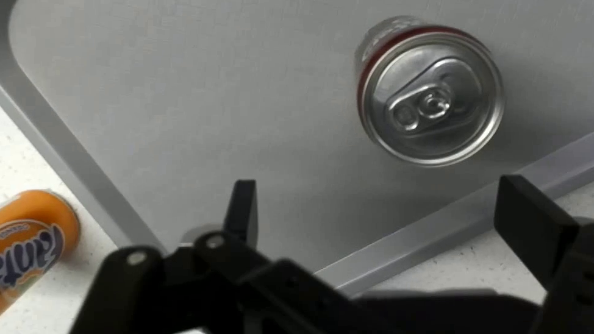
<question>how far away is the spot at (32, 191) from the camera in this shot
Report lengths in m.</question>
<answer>0.322 meters</answer>
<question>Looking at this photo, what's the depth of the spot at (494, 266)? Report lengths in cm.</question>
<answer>31.3 centimeters</answer>
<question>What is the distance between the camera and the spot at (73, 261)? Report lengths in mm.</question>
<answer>351 millimeters</answer>
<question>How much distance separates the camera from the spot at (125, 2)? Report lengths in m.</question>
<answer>0.272 meters</answer>
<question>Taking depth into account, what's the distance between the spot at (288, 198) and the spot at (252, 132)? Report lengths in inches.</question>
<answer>2.1 inches</answer>
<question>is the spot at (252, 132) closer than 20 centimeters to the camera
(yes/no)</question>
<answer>no</answer>
